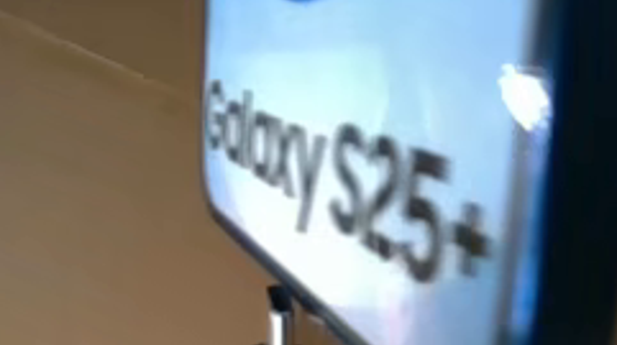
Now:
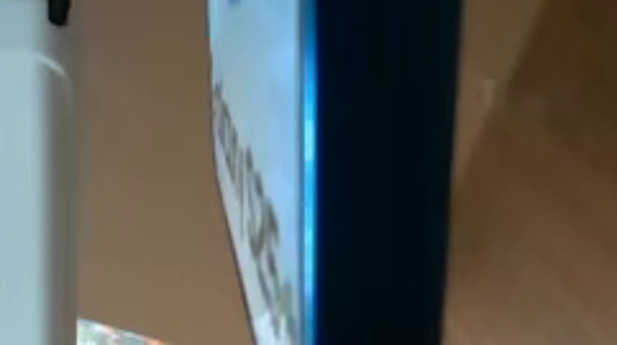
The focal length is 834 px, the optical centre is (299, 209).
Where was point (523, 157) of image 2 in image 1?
hidden
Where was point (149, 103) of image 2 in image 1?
[10, 180]
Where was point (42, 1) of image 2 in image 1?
out of view
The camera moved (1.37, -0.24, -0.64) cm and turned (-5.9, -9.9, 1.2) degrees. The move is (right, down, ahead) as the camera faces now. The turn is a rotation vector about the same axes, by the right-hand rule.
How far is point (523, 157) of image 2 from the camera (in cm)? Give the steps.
Match in image 1: hidden, so can't triangulate
Depth ~ 79.6 cm
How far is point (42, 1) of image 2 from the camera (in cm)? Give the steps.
Match in image 1: out of view, so can't triangulate
Depth ~ 23.4 cm
